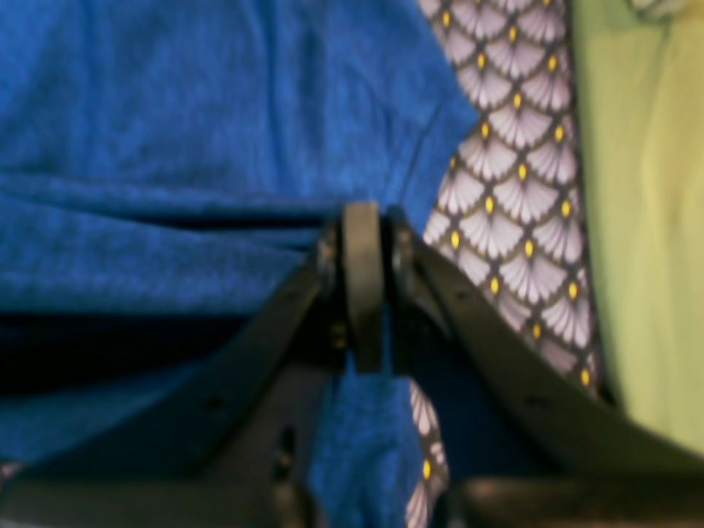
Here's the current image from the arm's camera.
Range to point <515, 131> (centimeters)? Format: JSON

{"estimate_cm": 20.3}

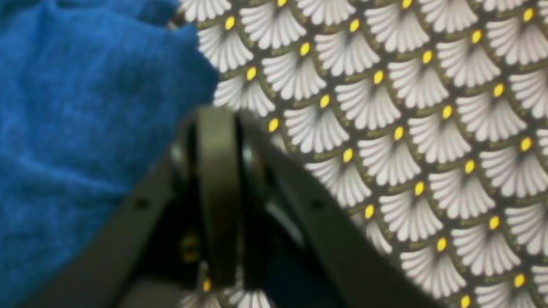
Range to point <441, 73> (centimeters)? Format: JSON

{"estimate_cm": 21.6}

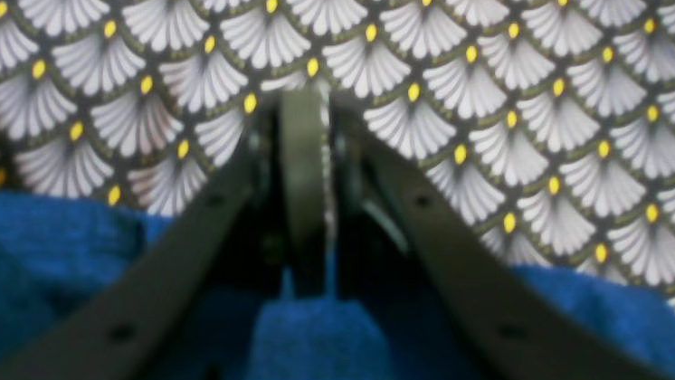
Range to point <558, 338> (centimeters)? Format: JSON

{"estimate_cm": 5.9}

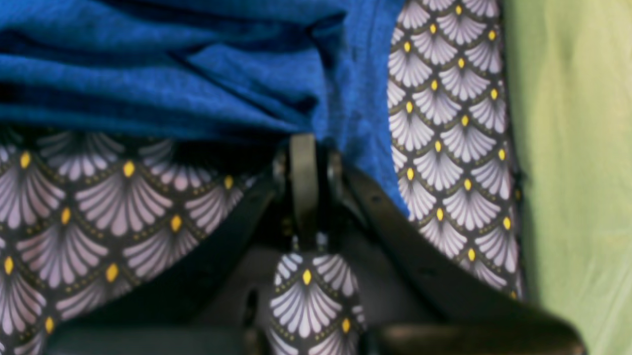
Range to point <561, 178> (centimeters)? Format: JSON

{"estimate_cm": 16.9}

